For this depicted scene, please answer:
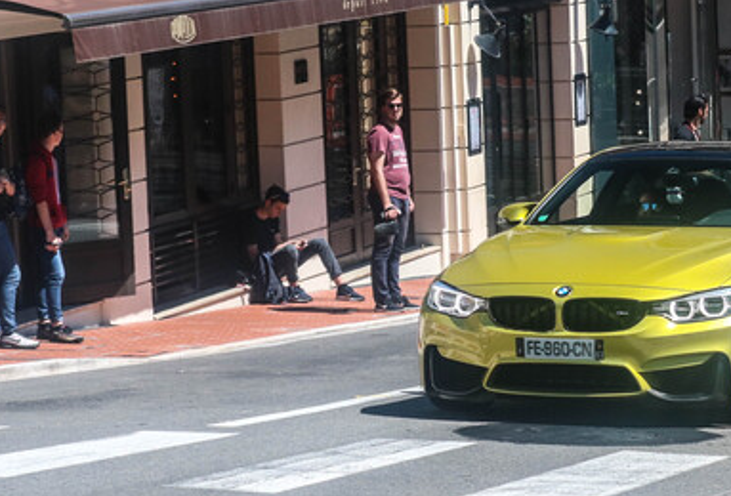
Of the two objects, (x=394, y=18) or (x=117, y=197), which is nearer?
(x=117, y=197)

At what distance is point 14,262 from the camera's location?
16.9 m

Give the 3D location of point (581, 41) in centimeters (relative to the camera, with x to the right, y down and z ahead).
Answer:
(277, -266, 2736)

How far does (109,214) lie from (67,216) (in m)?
0.49

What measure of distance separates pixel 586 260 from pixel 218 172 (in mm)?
10539

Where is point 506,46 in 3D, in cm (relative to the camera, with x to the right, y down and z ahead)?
(175, -249, 2638)

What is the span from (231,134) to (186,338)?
3.86m

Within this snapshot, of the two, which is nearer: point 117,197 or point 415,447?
point 415,447

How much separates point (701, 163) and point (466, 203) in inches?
482

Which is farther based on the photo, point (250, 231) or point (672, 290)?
point (250, 231)

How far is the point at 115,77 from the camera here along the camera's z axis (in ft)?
64.8

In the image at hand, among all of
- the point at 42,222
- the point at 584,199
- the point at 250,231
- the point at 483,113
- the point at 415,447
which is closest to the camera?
the point at 415,447

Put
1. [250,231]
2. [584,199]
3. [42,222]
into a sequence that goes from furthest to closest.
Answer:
[250,231] > [42,222] > [584,199]

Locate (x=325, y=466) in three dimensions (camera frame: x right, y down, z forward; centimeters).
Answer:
(-20, 107, 1055)

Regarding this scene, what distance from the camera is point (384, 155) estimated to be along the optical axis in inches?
771

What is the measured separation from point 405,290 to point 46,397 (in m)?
8.92

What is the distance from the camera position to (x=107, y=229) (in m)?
19.8

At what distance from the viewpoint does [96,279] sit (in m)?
19.8

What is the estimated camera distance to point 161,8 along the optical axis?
17.2 meters

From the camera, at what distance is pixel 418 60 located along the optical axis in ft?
81.0

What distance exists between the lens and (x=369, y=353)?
16.8m

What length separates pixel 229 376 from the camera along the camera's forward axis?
1536 cm

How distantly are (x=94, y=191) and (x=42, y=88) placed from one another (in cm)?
115
